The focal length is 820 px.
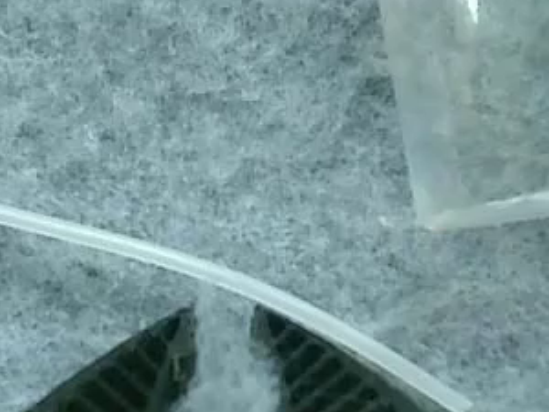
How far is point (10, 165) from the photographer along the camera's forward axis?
13.7cm

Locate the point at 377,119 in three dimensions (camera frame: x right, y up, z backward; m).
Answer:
(0.017, 0.014, -0.136)

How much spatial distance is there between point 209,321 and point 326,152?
3.4 cm

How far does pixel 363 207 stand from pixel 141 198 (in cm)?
3.6

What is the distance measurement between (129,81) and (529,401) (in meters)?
0.08

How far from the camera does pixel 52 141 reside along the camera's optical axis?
0.14m

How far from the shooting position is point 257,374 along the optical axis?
0.439ft

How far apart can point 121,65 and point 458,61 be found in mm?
55

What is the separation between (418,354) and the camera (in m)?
0.13

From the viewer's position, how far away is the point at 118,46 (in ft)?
0.45

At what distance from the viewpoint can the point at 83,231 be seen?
13.5 centimetres

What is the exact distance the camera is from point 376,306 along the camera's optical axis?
0.13 meters

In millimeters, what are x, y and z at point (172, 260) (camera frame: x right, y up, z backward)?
(-17, -9, -134)

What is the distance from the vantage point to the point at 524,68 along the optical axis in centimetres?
13.4

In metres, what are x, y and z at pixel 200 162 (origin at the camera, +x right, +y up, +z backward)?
(-0.012, 0.007, -0.136)

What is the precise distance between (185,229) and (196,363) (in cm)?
2.2

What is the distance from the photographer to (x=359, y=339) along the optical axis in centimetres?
13.3
